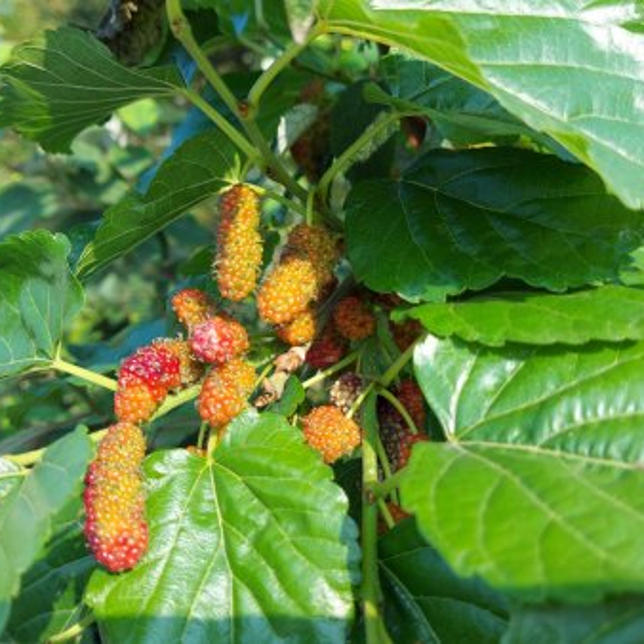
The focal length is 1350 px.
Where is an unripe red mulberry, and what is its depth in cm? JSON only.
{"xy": [117, 500], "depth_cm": 27.4}
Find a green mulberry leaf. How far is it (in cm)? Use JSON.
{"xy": [6, 313], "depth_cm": 34.3}
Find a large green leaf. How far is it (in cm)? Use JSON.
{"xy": [635, 311], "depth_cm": 27.1}
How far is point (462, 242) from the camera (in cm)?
31.8
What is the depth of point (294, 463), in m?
0.289
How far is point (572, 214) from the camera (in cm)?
30.6
